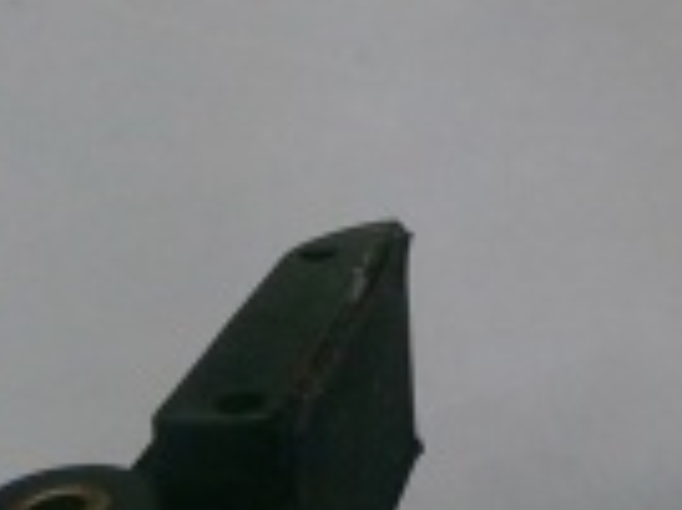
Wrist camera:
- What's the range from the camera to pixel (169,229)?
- 21.7 cm
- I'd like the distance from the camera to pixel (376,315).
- 9.2 cm
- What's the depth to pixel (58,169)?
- 23.1 cm
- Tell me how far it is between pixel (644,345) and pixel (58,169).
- 12.0 cm
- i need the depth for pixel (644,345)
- 18.2 cm
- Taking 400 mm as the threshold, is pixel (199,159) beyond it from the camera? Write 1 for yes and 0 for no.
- 0
